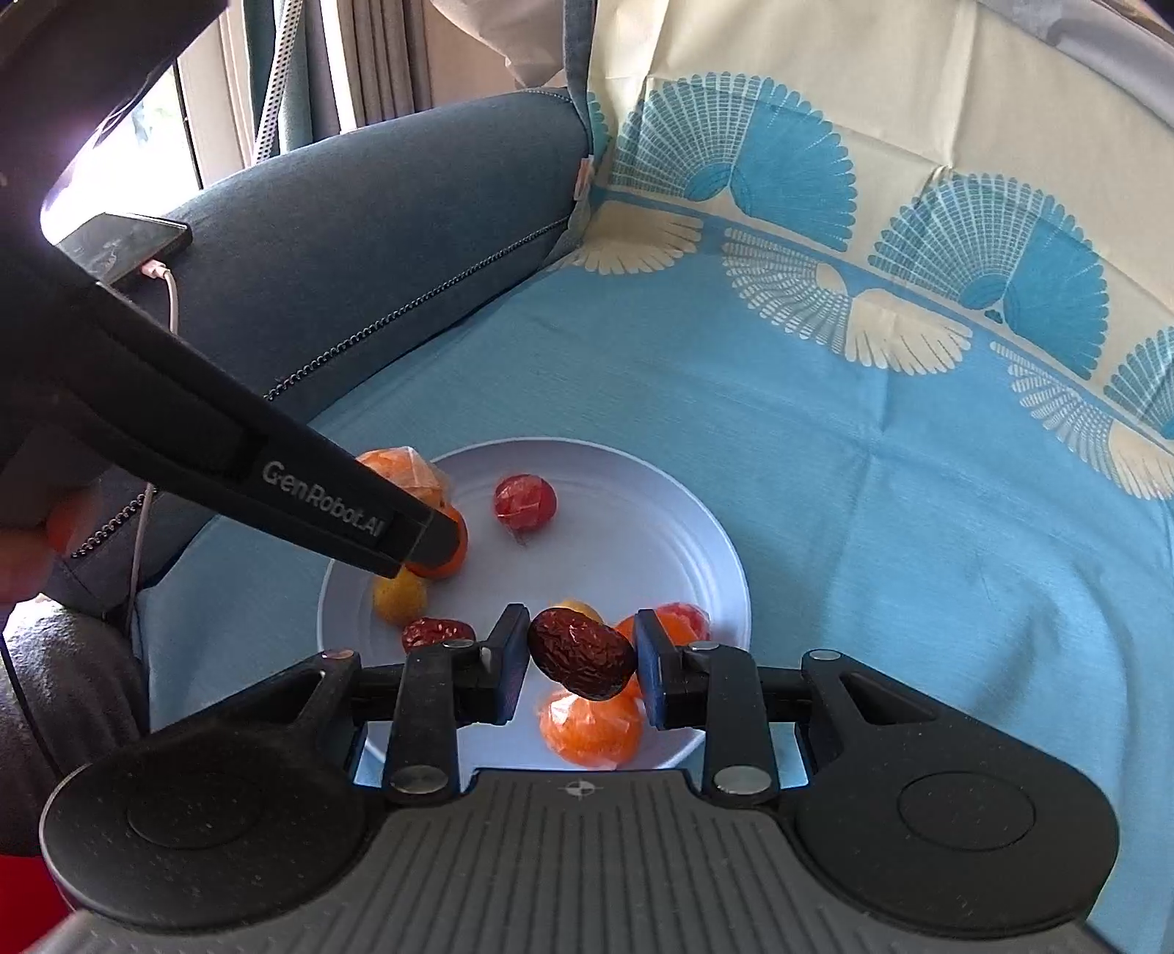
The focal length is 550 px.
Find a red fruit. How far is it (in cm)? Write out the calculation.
Location: (523, 498)
Endpoints: (494, 507), (556, 498)
Span in the image = √((556 - 494)² + (507 - 498)²) = 63 px
Physical span ≈ 3.1 cm
Depth = focal length · physical span / span in the image = 550 · 3.1 / 63 = 27.1 cm
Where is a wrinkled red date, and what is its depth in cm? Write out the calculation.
Location: (577, 650)
Endpoints: (529, 629), (628, 678)
Span in the image = √((628 - 529)² + (678 - 629)²) = 110 px
Physical span ≈ 2.7 cm
Depth = focal length · physical span / span in the image = 550 · 2.7 / 110 = 13.5 cm
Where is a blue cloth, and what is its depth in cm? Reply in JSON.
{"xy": [910, 525], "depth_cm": 28.9}
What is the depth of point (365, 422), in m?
0.33
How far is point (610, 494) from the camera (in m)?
0.29
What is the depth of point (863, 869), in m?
0.04
